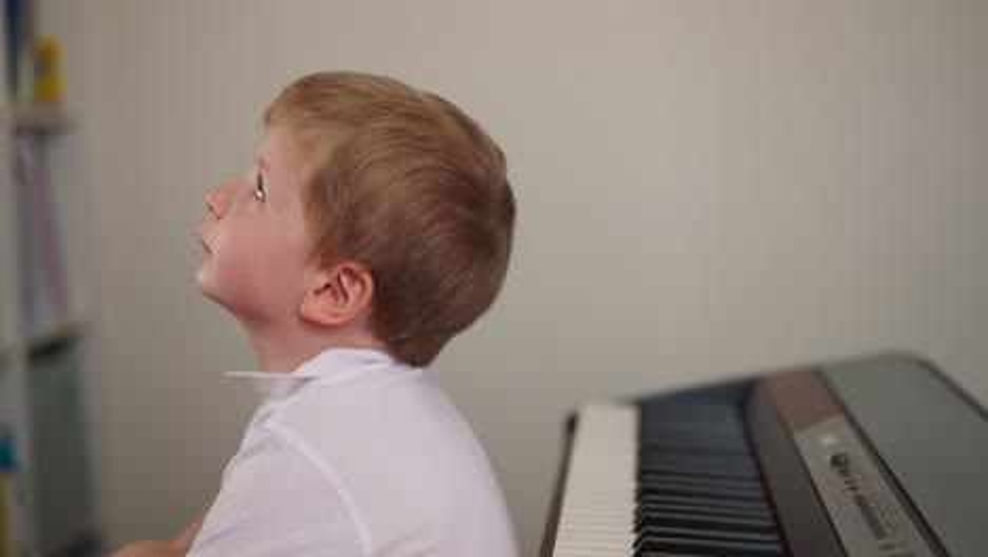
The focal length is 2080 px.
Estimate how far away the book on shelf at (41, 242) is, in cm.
235.0
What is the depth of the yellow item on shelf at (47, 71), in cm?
234.3
